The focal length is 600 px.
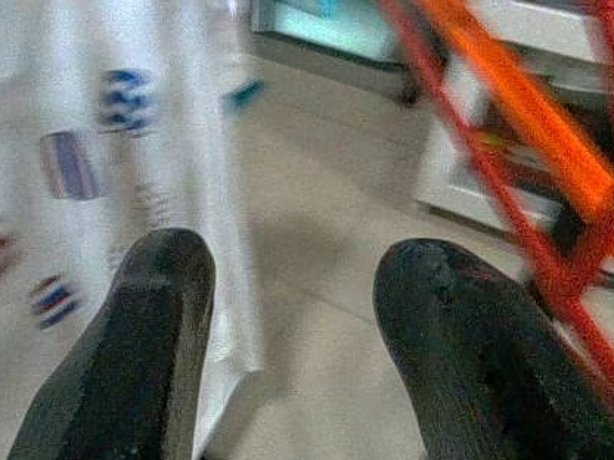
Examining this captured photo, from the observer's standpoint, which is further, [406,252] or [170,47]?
[170,47]

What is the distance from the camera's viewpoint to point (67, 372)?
0.210 ft

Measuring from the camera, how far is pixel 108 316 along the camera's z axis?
0.070 meters

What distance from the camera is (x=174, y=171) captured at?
18.62 inches

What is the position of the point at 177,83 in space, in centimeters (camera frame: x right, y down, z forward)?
(-9.7, -11.0, 43.1)

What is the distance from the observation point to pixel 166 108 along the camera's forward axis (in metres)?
0.434

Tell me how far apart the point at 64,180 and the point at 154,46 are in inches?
4.42

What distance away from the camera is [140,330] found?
6.9 cm

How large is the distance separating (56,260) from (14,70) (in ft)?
0.470

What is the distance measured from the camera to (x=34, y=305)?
1.360 ft

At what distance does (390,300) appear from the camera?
10.1 centimetres

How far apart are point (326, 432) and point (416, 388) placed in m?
0.834

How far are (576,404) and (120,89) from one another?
38.2 cm

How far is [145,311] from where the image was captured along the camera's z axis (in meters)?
0.072

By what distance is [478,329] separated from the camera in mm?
75

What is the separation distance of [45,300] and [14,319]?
0.025 metres

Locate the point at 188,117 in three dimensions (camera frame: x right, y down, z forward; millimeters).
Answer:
(-94, -89, 455)

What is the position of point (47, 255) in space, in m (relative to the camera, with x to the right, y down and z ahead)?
(-0.184, 0.019, 0.406)
